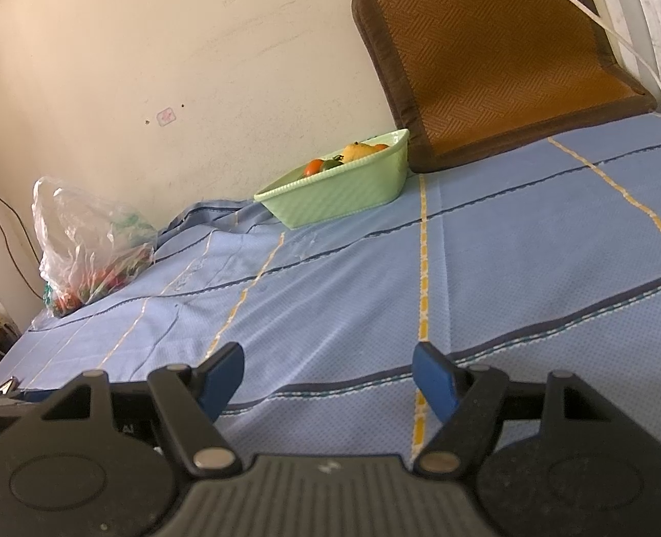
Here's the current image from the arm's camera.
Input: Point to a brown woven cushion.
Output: 495,48
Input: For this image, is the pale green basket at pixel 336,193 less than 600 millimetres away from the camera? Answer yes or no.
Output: Yes
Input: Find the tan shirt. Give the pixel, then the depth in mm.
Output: No tan shirt visible
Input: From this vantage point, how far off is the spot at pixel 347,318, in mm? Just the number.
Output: 225
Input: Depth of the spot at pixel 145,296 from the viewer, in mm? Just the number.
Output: 432
